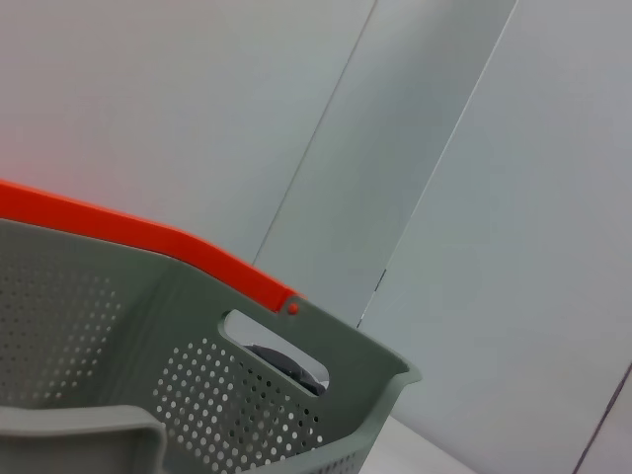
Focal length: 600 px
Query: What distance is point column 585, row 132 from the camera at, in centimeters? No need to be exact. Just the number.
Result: 89
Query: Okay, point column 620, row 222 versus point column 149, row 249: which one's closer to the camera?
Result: point column 149, row 249
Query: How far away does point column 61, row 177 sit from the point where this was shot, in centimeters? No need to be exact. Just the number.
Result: 46
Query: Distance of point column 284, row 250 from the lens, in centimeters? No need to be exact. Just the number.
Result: 75
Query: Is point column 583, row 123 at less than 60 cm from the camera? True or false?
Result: false
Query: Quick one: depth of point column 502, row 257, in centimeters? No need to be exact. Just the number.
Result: 93
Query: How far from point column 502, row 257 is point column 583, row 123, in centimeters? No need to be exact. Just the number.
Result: 23
